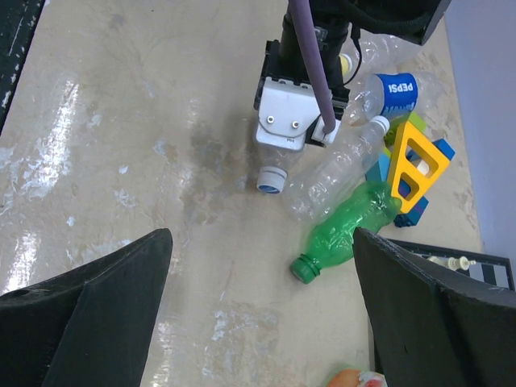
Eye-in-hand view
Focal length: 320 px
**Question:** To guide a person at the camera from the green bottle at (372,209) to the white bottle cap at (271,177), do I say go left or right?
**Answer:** left

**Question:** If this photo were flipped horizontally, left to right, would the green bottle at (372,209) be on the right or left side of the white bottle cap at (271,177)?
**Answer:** left

